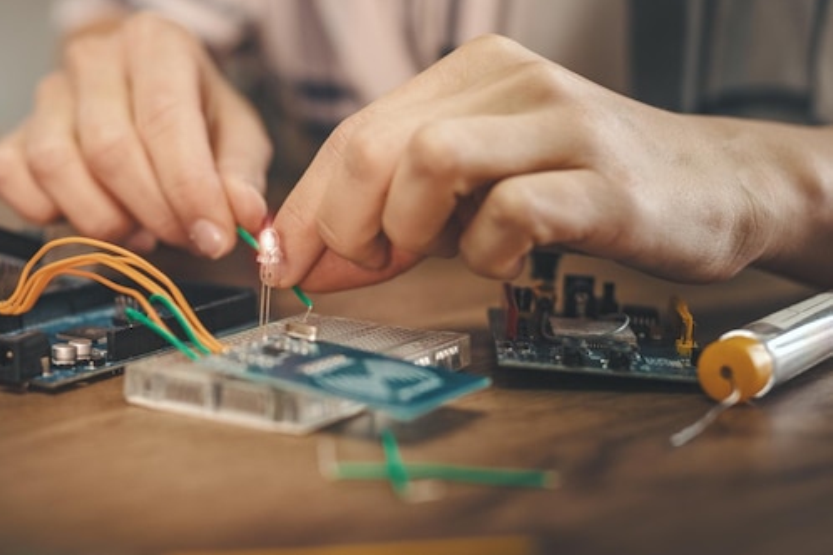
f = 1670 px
1. How far does the wire bundle lie from the point of view of this shot?
39.7 cm.
2. Please tell me the depth of the blue circuit board seen at (x=84, y=336) as seen from the camera.
40.2 cm.
3. What's the distance from my viewpoint to pixel (x=37, y=455)?
34.2 cm.
4. How far away from the viewer does pixel (x=735, y=376) sit?
36.5 cm.
5. How far away does pixel (x=373, y=142) sit from the point where this was shot?
38.3 cm.
6. Measure how far pixel (x=735, y=376) and the blue circuit board seen at (x=84, y=336) are from each other.
15.2 cm.
7. Compute the norm of the vector from pixel (x=373, y=142) to the wire bundle seen at (x=137, y=293).
6.7 cm.
8. How far is it from pixel (x=37, y=455) over to pixel (x=559, y=136)?
13.5 cm.
